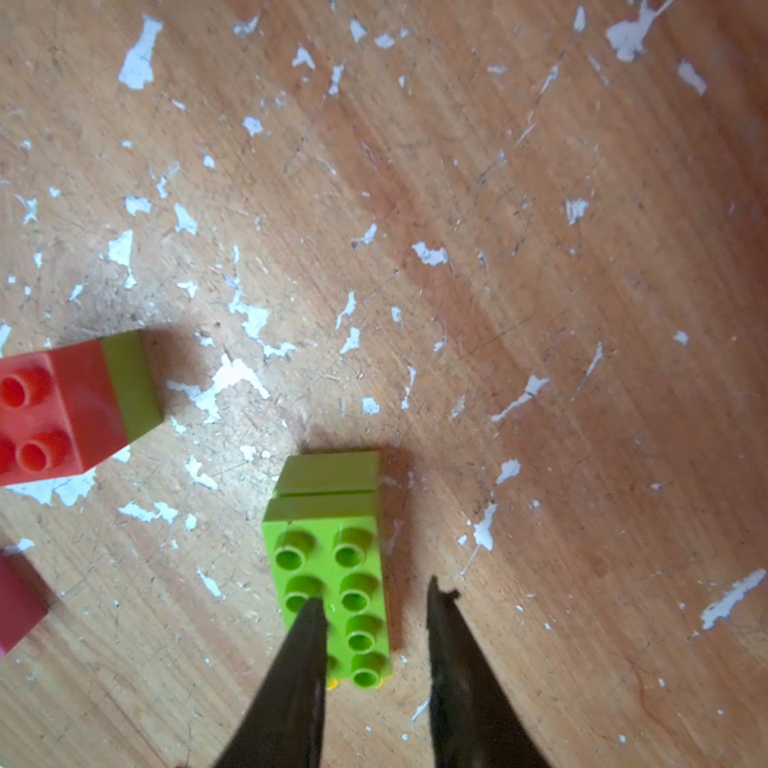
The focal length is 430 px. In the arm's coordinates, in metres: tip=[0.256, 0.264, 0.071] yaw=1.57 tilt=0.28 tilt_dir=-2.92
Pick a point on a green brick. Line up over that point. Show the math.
Green brick: at (334, 584)
Where the gripper would land: (387, 551)
Offset right in the image ≈ -0.015 m
Offset up in the image ≈ -0.010 m
Image right, in the arm's axes = (cos(yaw), sin(yaw)) = (cos(1.57), sin(1.57)) = (0.001, 1.000)
Image up, in the arm's axes = (-sin(yaw), cos(yaw)) = (-1.000, 0.001)
Move = offset right * image right + offset up * image up = -0.015 * (0.001, 1.000) + (-0.010) * (-1.000, 0.001) = (0.010, -0.015) m
Goal = tip + move = (0.256, 0.264) + (0.010, -0.015) = (0.266, 0.249) m
Distance to move = sqrt(0.010^2 + (-0.015)^2) = 0.018 m
Lined up already (within 0.02 m)? 0.018 < 0.02, so yes
